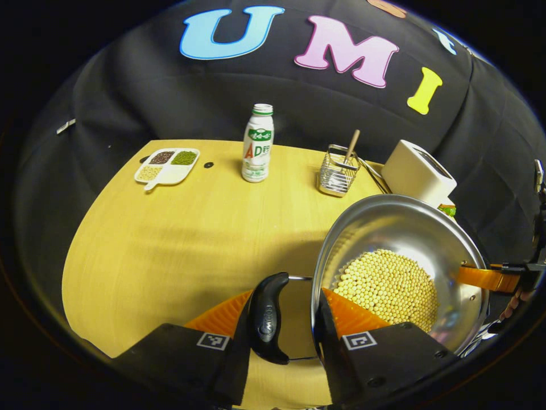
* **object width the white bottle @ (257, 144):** 59mm
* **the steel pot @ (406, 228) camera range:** 212mm
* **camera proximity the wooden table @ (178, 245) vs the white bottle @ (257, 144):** the wooden table
